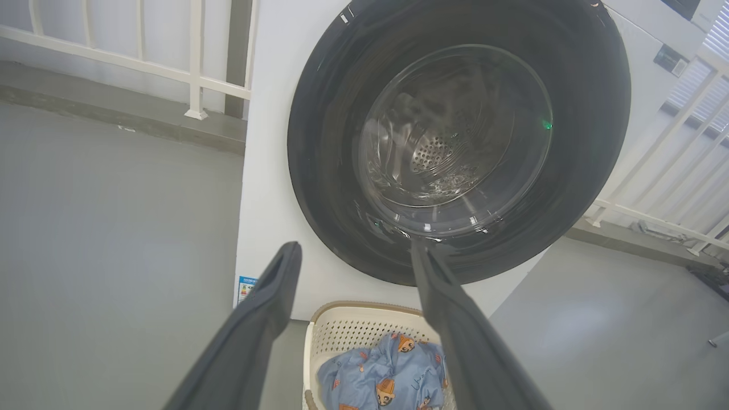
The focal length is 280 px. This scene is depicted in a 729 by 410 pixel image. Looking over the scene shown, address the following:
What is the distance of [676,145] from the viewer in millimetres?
1340

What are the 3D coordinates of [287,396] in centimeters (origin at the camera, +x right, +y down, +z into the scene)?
(-13.2, 34.1, 48.1)

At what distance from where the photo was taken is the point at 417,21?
0.302m

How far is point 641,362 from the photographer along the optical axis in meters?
0.844

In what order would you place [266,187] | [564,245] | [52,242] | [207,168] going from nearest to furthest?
[266,187]
[52,242]
[207,168]
[564,245]

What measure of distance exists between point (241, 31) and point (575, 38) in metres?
0.974

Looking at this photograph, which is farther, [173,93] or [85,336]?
[173,93]

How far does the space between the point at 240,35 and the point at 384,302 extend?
0.963 metres

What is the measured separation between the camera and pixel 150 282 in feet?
1.871

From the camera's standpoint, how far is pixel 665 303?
4.019 feet

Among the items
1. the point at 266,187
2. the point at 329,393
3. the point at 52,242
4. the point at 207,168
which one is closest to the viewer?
the point at 266,187

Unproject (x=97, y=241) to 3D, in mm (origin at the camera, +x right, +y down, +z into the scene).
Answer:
(-590, 93, 604)

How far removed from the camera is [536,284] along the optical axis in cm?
103.2

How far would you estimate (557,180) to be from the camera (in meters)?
0.426

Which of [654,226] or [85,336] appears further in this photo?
[654,226]

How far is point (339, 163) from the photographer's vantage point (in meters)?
0.393

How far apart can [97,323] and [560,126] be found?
814mm

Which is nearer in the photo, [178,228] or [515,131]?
[515,131]

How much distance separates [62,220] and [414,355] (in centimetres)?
82.1

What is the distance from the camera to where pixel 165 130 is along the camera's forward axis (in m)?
1.039

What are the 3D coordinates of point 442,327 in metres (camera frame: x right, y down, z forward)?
(0.022, 0.036, 0.079)

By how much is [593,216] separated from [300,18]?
187.4cm

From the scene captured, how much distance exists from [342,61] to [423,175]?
246 mm
